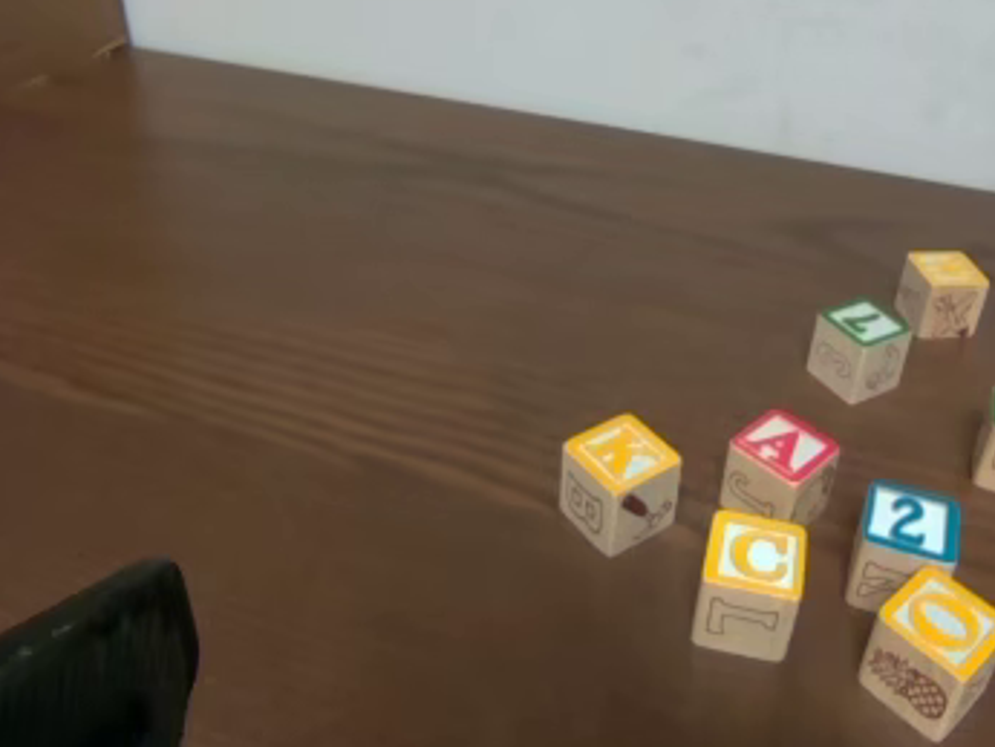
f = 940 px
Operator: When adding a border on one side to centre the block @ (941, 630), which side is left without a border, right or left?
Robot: Left
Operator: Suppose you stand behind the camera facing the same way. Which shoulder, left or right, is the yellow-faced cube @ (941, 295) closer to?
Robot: Right
